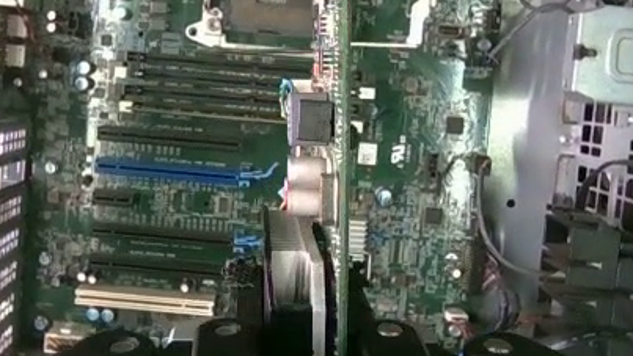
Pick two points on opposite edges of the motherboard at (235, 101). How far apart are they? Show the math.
Actual size ~ 28.9 cm
Edges: (28, 89), (487, 116)
Apparent size = sqrt((487 - 28)**2 + (116 - 89)**2) = 460 px
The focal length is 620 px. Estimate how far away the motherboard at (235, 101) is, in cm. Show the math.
Distance from the camera = focal length * actual size / apparent size = 620 * 28.9 / 460 = 39.0 cm
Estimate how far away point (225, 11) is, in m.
0.384
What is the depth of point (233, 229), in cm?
39.0
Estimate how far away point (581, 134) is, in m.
0.395
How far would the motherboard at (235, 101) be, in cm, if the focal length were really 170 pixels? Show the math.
Distance from the camera = focal length * actual size / apparent size = 170 * 28.9 / 460 = 10.7 cm
